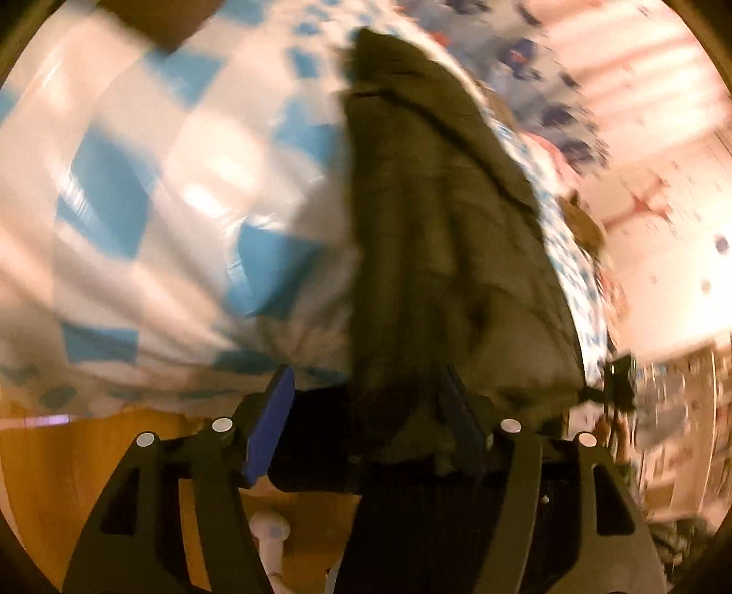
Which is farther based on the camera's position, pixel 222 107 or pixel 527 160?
pixel 527 160

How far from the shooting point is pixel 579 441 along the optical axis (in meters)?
0.06

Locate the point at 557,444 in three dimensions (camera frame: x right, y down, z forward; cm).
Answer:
(6.2, 4.6, 6.5)

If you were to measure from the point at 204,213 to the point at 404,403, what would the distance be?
131 mm

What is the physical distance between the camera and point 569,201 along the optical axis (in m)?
1.33

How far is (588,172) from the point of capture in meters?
1.26

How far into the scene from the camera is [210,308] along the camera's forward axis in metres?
0.13

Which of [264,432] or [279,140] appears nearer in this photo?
[264,432]

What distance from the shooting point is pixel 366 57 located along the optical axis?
0.25m

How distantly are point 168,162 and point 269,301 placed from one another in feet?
0.31

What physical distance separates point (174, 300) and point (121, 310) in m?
0.03

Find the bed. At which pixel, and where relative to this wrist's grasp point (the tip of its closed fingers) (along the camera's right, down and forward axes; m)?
(151,238), offset (-0.094, -0.062, -0.033)

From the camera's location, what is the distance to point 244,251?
0.452 ft

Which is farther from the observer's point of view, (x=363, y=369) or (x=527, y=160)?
(x=527, y=160)

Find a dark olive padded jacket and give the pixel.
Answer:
[439,238]

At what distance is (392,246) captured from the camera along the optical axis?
0.15m

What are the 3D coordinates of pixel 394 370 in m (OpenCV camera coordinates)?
(0.014, 0.033, 0.128)

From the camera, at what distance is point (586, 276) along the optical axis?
3.339 ft

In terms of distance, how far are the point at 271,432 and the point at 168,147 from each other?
133 mm
